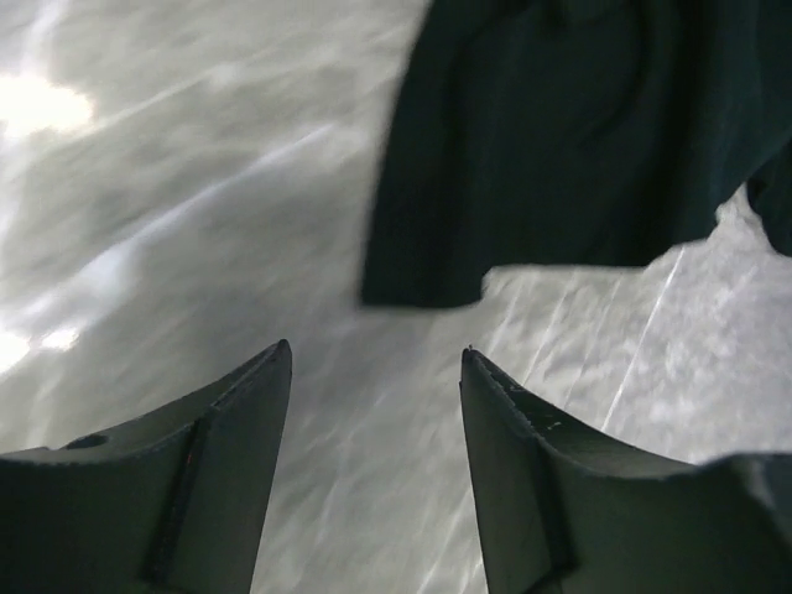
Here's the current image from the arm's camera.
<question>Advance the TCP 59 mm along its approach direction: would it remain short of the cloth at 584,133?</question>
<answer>yes</answer>
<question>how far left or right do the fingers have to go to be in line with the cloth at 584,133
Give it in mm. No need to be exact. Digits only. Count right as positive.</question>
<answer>80</answer>
